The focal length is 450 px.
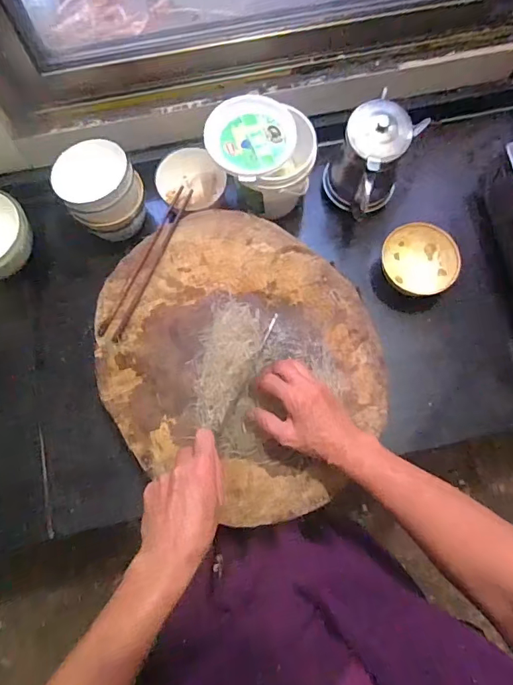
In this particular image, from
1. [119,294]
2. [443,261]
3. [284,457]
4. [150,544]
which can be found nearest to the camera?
[150,544]

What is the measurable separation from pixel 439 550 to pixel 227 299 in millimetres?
384

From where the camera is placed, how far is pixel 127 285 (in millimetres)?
624

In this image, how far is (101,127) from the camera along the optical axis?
677 millimetres

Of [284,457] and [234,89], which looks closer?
[284,457]

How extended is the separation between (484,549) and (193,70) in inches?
28.31

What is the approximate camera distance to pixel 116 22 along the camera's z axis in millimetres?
705

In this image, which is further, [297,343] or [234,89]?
[234,89]

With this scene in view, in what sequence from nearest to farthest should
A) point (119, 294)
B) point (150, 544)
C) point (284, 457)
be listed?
point (150, 544), point (284, 457), point (119, 294)

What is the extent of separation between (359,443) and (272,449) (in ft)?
0.379

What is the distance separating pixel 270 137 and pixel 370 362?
13.51 inches

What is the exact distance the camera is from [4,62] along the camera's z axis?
0.562m

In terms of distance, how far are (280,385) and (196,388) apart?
0.126m

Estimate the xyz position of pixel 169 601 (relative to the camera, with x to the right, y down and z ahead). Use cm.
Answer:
(-7.6, 22.4, 39.0)

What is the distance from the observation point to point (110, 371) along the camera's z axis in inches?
23.42

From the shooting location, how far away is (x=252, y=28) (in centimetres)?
66.7

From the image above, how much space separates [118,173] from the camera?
2.061 feet

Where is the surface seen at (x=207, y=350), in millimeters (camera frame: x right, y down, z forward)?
(-66, 11, 597)

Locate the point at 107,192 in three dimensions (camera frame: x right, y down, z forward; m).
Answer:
(-0.208, -0.210, 0.628)

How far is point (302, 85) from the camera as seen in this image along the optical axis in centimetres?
66.0

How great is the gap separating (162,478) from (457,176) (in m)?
0.756

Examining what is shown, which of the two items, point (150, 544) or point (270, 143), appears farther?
point (270, 143)

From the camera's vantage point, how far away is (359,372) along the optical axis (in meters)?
0.605
